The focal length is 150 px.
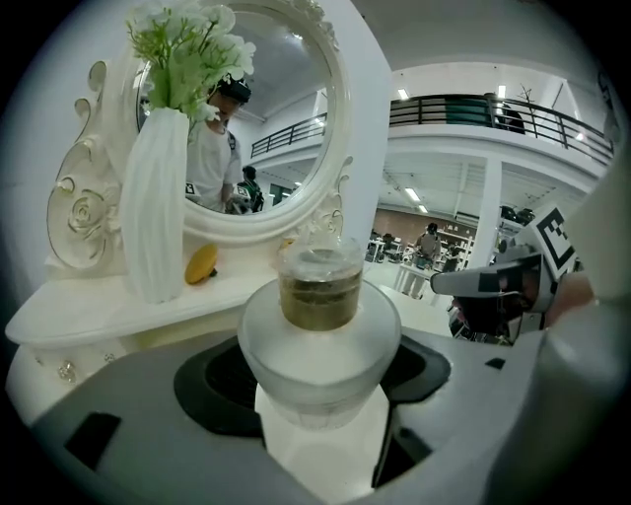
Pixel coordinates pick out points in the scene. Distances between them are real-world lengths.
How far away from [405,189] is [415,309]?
4.91m

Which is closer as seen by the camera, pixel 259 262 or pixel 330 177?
pixel 259 262

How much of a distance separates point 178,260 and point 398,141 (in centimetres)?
321.8

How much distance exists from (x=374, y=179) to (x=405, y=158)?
111.61 inches

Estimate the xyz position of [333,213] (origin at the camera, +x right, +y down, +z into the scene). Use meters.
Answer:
(0.054, -0.119, 0.445)

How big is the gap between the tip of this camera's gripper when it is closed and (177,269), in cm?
18.3

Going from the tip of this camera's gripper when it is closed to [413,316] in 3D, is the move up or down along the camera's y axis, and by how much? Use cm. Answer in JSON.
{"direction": "down", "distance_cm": 13.0}

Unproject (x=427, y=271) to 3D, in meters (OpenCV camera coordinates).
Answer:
(1.917, 0.335, 2.211)

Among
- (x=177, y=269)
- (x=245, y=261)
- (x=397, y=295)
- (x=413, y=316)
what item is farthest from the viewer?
(x=397, y=295)

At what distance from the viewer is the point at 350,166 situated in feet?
1.44

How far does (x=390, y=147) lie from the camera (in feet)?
7.25

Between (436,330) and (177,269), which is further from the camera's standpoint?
(436,330)

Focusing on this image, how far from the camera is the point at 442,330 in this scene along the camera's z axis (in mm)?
300

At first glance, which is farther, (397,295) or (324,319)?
(397,295)

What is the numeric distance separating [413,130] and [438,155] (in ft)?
1.93

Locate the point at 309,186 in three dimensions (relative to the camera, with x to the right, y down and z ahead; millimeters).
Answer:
(-18, -166, 358)

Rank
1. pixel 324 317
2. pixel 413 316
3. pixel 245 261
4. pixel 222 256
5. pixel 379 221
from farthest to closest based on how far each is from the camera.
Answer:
pixel 379 221 > pixel 413 316 > pixel 245 261 > pixel 222 256 > pixel 324 317

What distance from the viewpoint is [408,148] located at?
201.5 centimetres

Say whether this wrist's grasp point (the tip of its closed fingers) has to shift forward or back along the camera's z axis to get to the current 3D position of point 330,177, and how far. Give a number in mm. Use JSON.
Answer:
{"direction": "forward", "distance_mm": 264}

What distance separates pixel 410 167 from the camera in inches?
113.11

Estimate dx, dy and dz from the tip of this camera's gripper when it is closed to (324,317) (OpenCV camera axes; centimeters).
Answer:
(-0.4, -2.6, -5.0)

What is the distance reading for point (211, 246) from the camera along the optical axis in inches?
8.14

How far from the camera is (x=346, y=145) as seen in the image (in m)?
0.39

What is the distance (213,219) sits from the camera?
0.21 metres

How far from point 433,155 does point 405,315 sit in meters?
2.98

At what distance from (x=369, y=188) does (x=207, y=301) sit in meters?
0.69

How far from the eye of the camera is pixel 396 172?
346.5 centimetres
